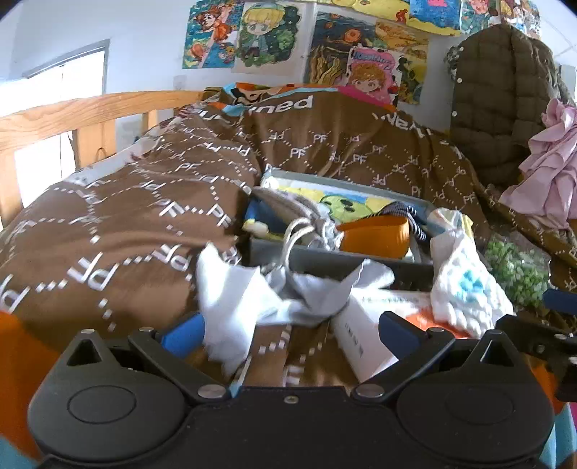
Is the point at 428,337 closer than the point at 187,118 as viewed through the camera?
Yes

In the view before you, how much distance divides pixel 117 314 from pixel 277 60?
3.830 feet

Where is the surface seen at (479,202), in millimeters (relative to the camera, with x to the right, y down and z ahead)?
(499, -123, 583)

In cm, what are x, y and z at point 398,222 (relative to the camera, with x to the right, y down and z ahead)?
(12.8, -3.2, 30.5)

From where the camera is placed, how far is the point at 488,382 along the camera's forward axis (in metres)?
0.05

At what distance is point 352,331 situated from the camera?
8.23 inches

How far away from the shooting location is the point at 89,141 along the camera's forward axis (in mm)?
362

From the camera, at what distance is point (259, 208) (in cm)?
34.9

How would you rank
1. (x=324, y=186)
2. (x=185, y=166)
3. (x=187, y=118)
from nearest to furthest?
(x=185, y=166) < (x=324, y=186) < (x=187, y=118)

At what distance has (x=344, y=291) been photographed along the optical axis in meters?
0.23

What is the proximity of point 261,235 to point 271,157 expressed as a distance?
0.32m

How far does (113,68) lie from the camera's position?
0.92 metres

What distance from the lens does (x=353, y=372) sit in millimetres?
195

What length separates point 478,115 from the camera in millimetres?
688

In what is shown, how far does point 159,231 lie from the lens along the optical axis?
21.5 centimetres

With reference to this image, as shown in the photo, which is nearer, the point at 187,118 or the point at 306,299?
the point at 306,299

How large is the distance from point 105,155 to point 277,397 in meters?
0.57

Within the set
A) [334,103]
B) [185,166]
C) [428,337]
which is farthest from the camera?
[334,103]

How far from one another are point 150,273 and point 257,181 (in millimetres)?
312

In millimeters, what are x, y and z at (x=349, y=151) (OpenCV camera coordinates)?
(128, -217, 566)

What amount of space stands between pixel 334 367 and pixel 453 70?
117.9cm

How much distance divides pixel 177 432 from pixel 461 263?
303mm

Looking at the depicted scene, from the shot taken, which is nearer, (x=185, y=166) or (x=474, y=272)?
(x=474, y=272)
